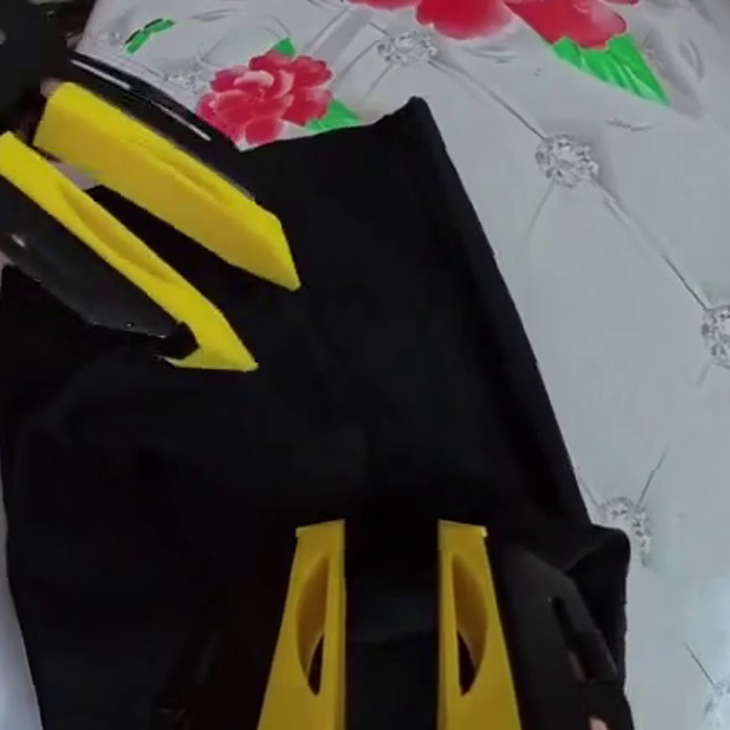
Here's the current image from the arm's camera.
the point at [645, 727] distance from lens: 16.8 cm
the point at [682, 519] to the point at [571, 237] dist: 15.8 cm
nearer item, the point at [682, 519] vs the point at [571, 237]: the point at [682, 519]
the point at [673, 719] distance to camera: 16.8 cm
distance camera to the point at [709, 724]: 16.4 cm
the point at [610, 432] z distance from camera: 21.6 cm
